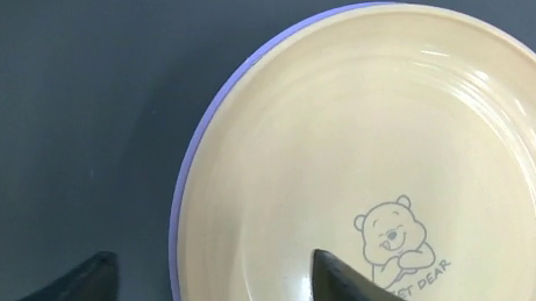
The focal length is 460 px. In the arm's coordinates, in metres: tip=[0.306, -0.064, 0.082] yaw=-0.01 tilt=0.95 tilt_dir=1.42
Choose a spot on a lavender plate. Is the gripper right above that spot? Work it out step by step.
Lavender plate: pixel (181, 203)
Where the gripper would land: (200, 257)
Gap right in the image ≈ -0.007 m
Gap up in the image ≈ 0.021 m
Image right, in the arm's axes = (cos(yaw), sin(yaw)) = (cos(-0.01), sin(-0.01)) = (1.000, -0.010)
Image up, in the arm's axes = (-sin(yaw), cos(yaw)) = (0.010, 1.000)
Move = gap right · image right + gap up · image up = -0.007 · (1.000, -0.010) + 0.021 · (0.010, 1.000) = (-0.007, 0.021) m
Goal = tip + move = (0.306, -0.064) + (-0.007, 0.021) = (0.299, -0.043) m
Distance to move = √((-0.007)² + 0.021²) = 0.022 m
Lined up (within 0.02 m)? 0.022 ≥ 0.02, so no
